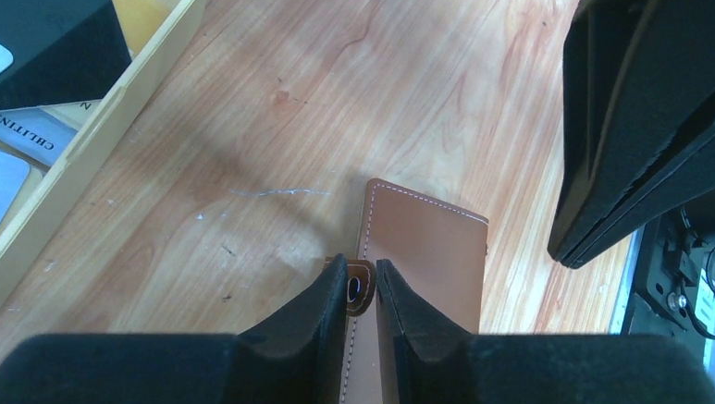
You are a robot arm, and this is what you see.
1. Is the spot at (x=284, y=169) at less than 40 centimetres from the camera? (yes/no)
yes
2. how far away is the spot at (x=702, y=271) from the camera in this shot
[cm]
32.2 centimetres
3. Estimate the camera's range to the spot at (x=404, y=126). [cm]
21.2 centimetres
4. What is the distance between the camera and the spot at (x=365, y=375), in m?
0.161 metres
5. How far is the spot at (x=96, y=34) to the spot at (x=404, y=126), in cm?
13.7 centimetres
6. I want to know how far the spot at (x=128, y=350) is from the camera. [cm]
3.3 centimetres
